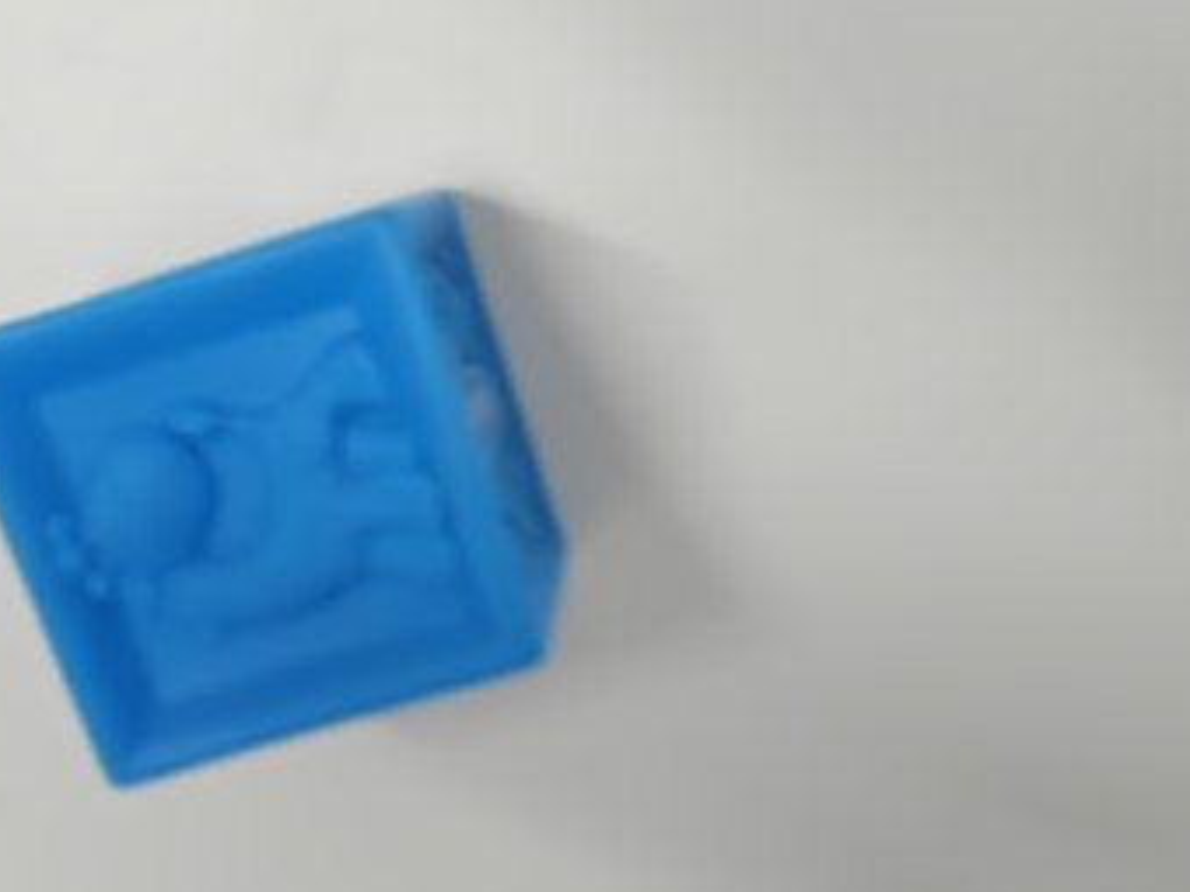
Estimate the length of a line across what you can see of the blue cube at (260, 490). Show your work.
Real span ≈ 5.3 cm
Endpoints: (190, 266), (332, 720)
Span in pixels = sqrt((332 - 190)^2 + (720 - 266)^2) = 476 px
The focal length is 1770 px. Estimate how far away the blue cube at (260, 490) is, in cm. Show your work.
Distance = focal length * real span / span in pixels = 1770 * 5.3 / 476 = 19.7 cm
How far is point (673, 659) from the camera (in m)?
0.258
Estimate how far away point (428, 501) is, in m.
0.199
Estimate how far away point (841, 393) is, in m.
0.248
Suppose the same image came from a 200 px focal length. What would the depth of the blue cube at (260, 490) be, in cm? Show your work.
Distance = focal length * real span / span in pixels = 200 * 5.3 / 476 = 2.2 cm
